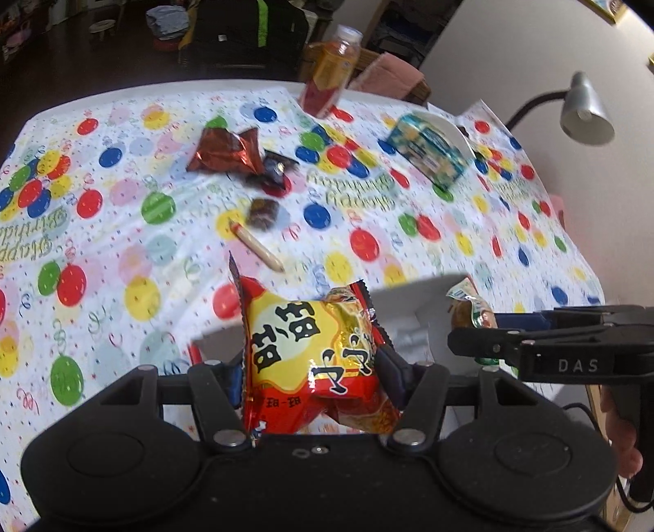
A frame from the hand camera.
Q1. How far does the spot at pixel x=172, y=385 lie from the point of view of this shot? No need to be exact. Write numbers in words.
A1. eight centimetres

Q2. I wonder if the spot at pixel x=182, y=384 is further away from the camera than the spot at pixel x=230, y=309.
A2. no

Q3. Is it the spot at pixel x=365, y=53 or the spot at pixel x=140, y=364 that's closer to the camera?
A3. the spot at pixel x=140, y=364

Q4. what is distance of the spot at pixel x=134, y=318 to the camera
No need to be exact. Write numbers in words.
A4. twenty-seven centimetres

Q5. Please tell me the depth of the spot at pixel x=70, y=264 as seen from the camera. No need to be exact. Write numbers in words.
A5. twenty-six centimetres

